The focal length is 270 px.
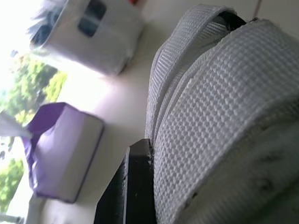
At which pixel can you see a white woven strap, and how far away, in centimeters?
[234, 99], 5.5 centimeters

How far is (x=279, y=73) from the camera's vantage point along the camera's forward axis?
0.054 meters

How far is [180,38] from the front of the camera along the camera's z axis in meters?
0.082

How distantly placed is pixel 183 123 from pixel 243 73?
0.016 m

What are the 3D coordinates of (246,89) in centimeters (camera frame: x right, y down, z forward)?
(1.9, -0.5, 5.5)

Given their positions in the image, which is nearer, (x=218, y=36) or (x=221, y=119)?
(x=221, y=119)

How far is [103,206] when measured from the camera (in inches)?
2.38

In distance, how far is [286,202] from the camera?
2.12 inches

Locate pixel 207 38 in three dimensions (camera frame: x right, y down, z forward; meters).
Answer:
(0.016, -0.021, 0.078)

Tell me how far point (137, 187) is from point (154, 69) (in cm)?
4.4

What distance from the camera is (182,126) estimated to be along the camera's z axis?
6.0 cm

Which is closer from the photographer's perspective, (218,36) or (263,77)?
(263,77)

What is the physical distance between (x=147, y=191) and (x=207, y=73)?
3.0cm

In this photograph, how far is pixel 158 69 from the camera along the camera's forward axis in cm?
8.3

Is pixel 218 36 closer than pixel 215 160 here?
No

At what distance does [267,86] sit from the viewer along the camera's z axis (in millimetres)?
54

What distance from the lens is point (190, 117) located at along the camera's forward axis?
0.196ft
